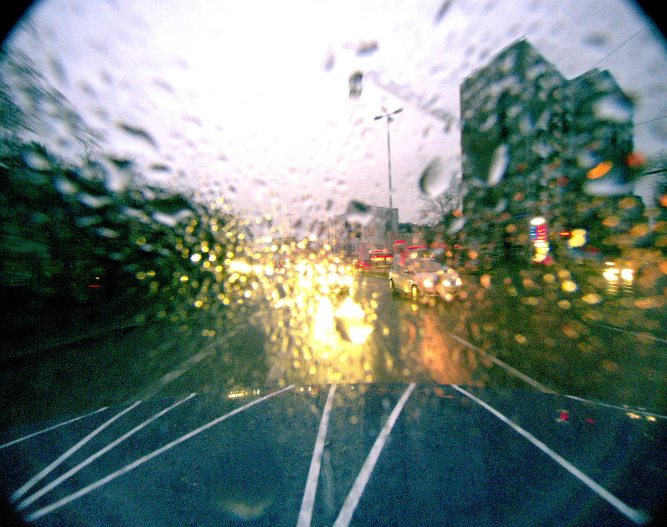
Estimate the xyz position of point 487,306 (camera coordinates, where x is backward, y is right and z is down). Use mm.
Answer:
(-9678, 6297, 1649)

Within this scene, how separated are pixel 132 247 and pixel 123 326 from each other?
8.19ft

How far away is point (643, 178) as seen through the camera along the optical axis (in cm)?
1301

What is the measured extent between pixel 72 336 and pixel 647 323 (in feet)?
46.3

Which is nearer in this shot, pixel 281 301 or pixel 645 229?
pixel 281 301

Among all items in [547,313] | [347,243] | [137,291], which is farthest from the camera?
[347,243]

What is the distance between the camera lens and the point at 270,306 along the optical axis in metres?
9.61

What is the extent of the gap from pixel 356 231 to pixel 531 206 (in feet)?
132

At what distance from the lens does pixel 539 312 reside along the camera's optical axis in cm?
874

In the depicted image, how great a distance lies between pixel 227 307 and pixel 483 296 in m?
10.8

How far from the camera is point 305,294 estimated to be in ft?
42.6

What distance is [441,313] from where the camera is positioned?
857 centimetres

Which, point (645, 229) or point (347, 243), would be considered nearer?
point (347, 243)

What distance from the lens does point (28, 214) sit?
5778 millimetres

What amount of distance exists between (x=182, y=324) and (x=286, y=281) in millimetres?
14432

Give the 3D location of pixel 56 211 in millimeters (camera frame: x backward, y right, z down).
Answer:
(-6919, -8226, -1598)

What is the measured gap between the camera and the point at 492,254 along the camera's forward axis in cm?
2417

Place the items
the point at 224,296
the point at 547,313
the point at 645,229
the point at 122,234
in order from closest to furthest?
1. the point at 122,234
2. the point at 547,313
3. the point at 224,296
4. the point at 645,229

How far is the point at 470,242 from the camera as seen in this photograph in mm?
24324

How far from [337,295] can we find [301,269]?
3302 cm

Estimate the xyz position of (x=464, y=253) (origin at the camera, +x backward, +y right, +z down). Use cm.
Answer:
(-2479, 1369, -134)

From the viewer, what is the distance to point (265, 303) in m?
10.5
